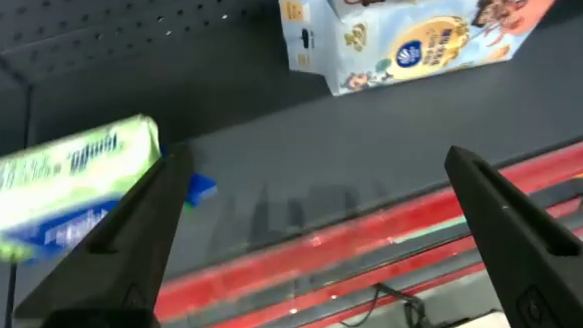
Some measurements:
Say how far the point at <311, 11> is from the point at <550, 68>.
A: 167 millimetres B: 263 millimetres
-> B
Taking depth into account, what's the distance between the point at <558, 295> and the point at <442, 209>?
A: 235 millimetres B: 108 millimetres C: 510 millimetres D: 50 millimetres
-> A
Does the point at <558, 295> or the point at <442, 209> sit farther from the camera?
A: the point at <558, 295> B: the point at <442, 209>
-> B
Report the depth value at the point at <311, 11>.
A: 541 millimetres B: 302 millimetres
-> B
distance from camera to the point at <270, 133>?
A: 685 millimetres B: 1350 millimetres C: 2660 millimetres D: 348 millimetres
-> D
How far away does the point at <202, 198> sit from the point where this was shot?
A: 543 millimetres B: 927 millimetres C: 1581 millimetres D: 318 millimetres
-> D
